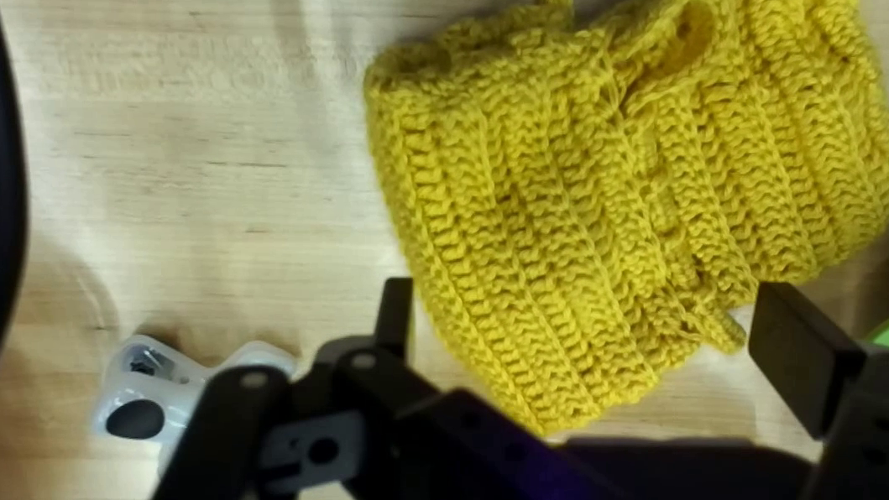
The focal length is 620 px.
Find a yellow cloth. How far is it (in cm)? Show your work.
Pixel: (591, 189)
Endpoints: (403, 254), (870, 46)
Span in pixels = √((870 - 403)² + (254 - 46)²) = 511 px
Physical span ≈ 19.3 cm
Distance from the camera = focal length · physical span / span in pixels = 620 · 19.3 / 511 = 23.4 cm
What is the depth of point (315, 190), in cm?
26.6
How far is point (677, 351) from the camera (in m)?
0.259
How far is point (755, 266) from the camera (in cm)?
26.3
